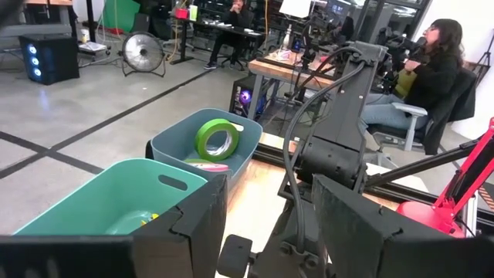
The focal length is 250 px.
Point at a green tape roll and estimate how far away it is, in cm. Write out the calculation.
Position in the image: (218, 124)
Edges: (200, 157), (231, 125)
Size in pixels = sqrt((231 - 200)^2 + (157 - 125)^2) = 45 px
True size: about 11.6 cm
Distance from the camera = focal length * true size / size in pixels = 250 * 11.6 / 45 = 64.4 cm
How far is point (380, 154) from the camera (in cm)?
238.7
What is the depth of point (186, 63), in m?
4.424
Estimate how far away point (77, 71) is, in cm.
305.0
